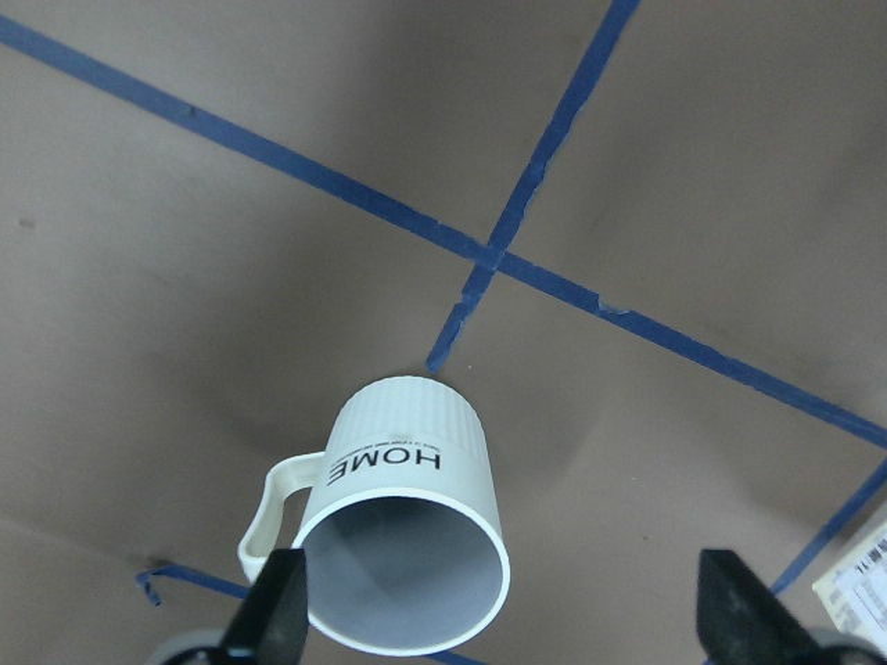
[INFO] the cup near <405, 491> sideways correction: left 28 mm
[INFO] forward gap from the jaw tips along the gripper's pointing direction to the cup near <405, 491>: 67 mm
